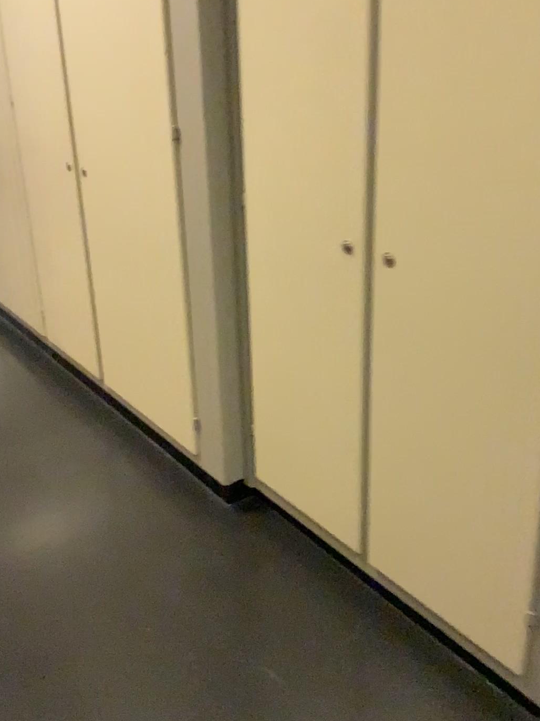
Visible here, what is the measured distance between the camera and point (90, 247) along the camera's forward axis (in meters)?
2.97

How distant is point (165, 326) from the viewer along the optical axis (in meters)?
2.60

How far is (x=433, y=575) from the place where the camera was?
1.93 metres

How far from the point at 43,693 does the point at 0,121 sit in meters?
2.45

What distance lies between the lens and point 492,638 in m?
1.80

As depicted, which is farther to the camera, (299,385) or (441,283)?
(299,385)

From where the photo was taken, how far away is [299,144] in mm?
1949

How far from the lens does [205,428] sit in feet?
8.37

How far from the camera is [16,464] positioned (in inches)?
114

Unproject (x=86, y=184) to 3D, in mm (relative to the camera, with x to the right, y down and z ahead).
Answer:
(-634, -608, 2867)

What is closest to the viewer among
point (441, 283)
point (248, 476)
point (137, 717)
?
point (441, 283)

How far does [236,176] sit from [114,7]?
2.20ft

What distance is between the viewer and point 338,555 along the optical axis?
7.62ft

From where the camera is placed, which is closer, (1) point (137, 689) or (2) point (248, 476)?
(1) point (137, 689)

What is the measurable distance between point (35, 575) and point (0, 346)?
187 centimetres

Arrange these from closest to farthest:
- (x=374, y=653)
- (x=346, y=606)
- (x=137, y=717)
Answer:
1. (x=137, y=717)
2. (x=374, y=653)
3. (x=346, y=606)

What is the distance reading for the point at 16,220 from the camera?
3.59m

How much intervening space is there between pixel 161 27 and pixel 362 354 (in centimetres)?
101

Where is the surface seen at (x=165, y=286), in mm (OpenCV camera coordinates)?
(-317, -222, 2523)

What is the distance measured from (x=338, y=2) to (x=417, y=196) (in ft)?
1.45

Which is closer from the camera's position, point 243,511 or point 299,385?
point 299,385

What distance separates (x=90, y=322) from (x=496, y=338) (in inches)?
75.0

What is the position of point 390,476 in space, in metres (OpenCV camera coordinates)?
(0.28, 0.27, 1.98)
